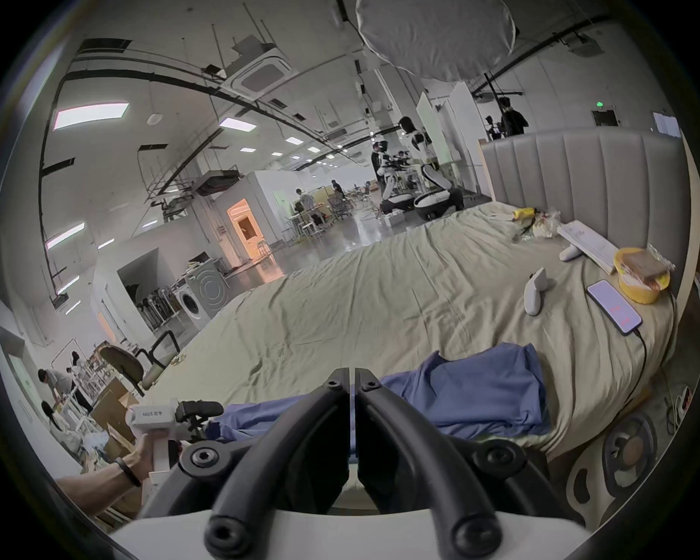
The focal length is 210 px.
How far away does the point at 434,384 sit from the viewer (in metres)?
0.298

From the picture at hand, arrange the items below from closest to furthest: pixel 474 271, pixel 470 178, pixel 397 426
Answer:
pixel 397 426 → pixel 474 271 → pixel 470 178

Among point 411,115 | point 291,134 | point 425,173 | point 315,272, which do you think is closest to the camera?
point 315,272

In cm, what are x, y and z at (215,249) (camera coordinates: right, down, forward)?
(-514.2, -117.6, 692.2)

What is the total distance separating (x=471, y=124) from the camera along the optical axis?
2.024 metres

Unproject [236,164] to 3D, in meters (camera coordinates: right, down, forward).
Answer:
(-4.270, -4.320, 6.387)

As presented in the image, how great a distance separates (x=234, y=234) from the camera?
703.9 centimetres

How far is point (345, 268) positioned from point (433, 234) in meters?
0.453

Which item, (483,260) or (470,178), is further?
(470,178)

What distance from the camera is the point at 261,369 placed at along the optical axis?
0.542m

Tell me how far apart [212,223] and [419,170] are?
7.384 m

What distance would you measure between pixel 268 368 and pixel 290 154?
836.7 centimetres

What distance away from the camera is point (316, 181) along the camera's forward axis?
709.4cm

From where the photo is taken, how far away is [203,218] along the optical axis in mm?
6418

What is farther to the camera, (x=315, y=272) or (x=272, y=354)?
(x=315, y=272)

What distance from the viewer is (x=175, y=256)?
5.637 metres

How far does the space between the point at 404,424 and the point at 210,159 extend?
8.709 meters

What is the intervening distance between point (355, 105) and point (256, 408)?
28.123 ft

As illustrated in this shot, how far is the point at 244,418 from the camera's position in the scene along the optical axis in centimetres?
36.7

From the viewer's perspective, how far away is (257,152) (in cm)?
650.5

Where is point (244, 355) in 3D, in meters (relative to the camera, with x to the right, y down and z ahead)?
(-0.367, 0.262, 0.639)

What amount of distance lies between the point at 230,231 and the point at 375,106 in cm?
698.1

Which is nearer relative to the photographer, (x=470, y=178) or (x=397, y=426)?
(x=397, y=426)
